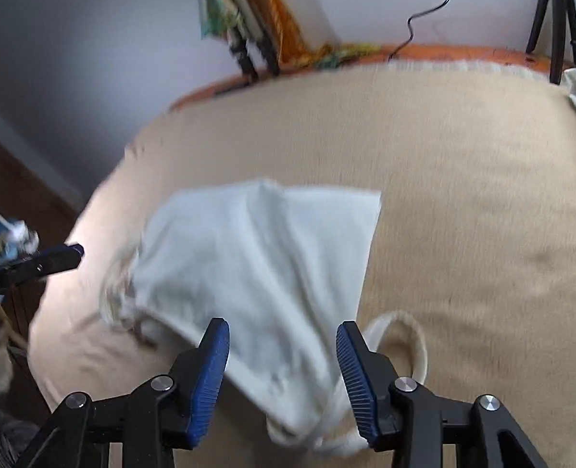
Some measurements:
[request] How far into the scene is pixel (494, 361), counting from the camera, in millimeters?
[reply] 121
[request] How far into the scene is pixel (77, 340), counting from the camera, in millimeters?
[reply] 269
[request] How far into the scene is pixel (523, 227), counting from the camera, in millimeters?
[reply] 153
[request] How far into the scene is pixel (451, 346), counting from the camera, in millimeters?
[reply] 137
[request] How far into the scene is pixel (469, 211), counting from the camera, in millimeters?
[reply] 178
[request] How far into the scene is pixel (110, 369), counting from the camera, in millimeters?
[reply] 224
